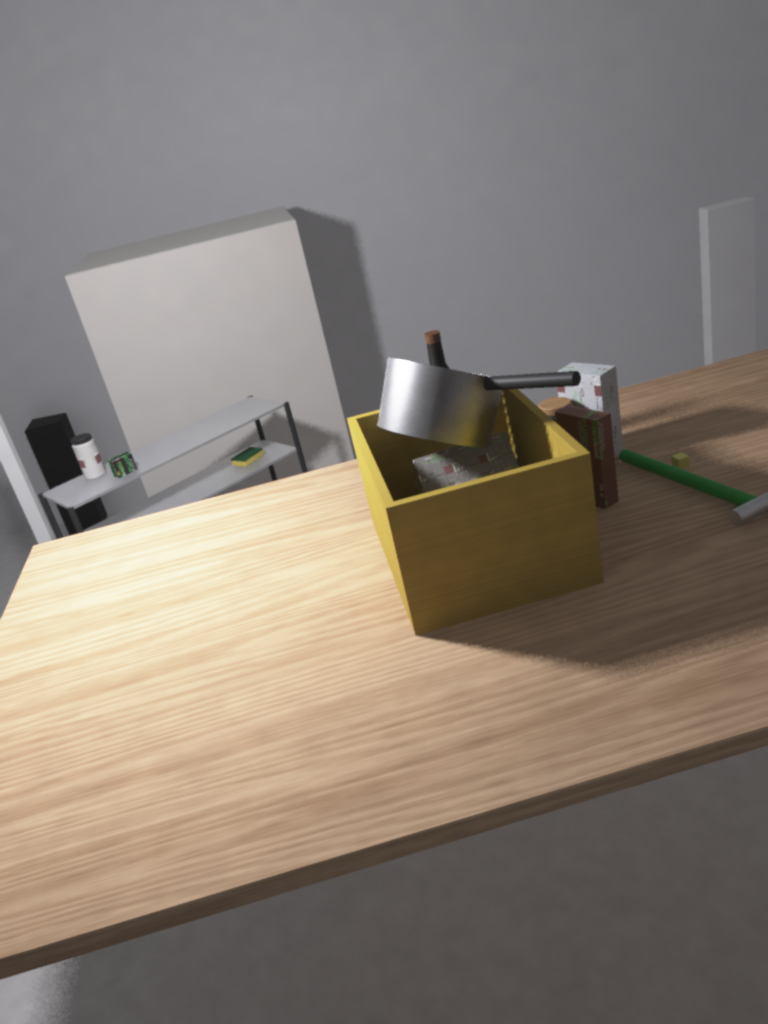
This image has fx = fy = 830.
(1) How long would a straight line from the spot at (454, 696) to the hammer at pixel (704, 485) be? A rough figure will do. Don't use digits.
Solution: Two feet.
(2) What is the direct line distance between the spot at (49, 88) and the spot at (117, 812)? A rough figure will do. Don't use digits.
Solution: Eleven feet.
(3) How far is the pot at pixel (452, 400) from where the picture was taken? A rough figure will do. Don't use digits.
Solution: Four feet.
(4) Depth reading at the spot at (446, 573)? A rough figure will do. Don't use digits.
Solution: Four feet.
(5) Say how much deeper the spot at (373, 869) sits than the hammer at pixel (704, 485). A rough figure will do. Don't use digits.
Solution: Two feet.
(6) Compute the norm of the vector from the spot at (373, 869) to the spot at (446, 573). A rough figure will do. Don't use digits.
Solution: Four feet.
